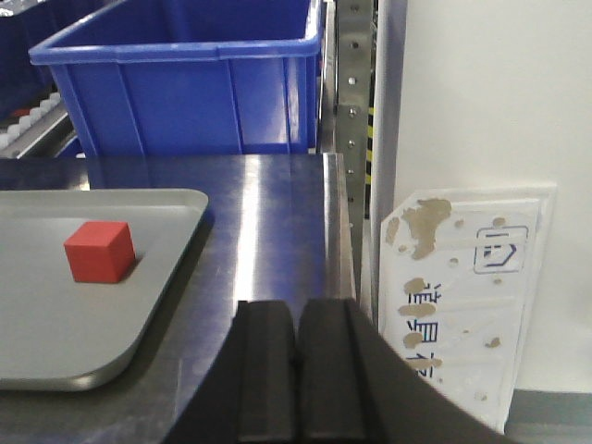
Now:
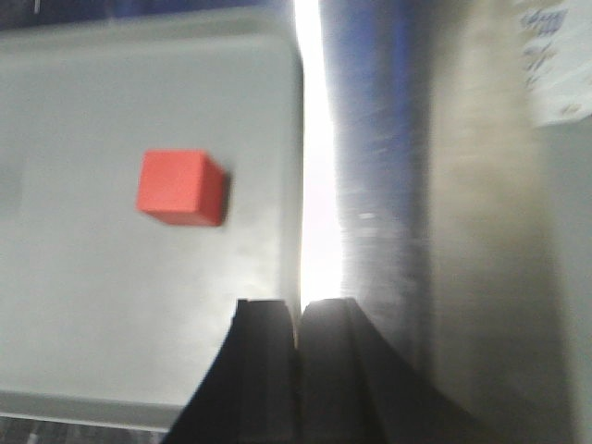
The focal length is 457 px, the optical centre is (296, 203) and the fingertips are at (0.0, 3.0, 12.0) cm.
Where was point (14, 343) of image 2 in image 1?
out of view
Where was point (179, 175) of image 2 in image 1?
[104, 231]
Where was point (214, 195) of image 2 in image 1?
[121, 259]
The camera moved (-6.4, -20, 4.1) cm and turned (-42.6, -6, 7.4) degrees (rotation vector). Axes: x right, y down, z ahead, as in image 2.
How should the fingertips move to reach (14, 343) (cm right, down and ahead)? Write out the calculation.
Match in image 1: out of view, so can't triangulate
Estimated depth ~ 29.2 cm
Right of the camera = (x - centre x) * depth / focal length = (14 - 296) * 29.2 / 457 = -18.0 cm
Down from the camera = (y - centre y) * depth / focal length = (343 - 203) * 29.2 / 457 = 8.9 cm
Offset = (right, down, depth) - fingertips = (-18.0, 8.9, 29.2) - (0.0, 3.0, 12.0) = (-18.0, 5.9, 17.2) cm
If I closed now, would that point be between the fingertips? no
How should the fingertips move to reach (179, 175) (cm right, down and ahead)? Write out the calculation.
Match in image 1: (104, 231)
Lens distortion: small
Without the rotation = (104, 231) rotated by (42.6, 6, -7.4) degrees = (100, -128)
Shift in y = -128 - 175 = -303 px
Pixels from centre = -128 - 203 = -331 px
Depth = (focal length * move down - pixels from centre * move ahead) / shift = (457 * (-20) - (-331) * 4.1) / (-303) = (-9140 - (-1357.1)) / (-303) = -7782.9 / (-303) = 25.7 cm
Right of the camera = (x - centre x) * depth / focal length = (179 - 296) * 25.7 / 457 = -6.6 cm
Down from the camera = (y - centre y) * depth / focal length = (175 - 203) * 25.7 / 457 = -1.6 cm
Offset = (right, down, depth) - fingertips = (-6.6, -1.6, 25.7) - (0.0, 3.0, 12.0) = (-6.6, -4.6, 13.7) cm
If I closed now, would that point be between the fingertips? no
